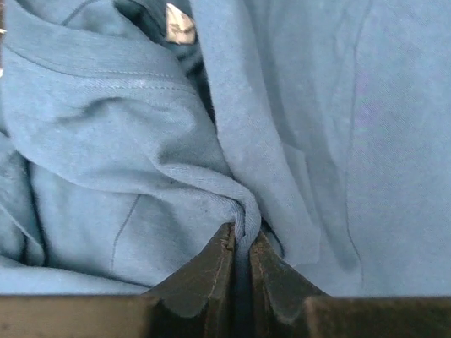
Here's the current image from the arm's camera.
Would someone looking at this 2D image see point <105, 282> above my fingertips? no
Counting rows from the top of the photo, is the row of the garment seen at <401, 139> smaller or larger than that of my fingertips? smaller
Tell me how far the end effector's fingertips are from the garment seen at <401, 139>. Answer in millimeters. 95 millimeters
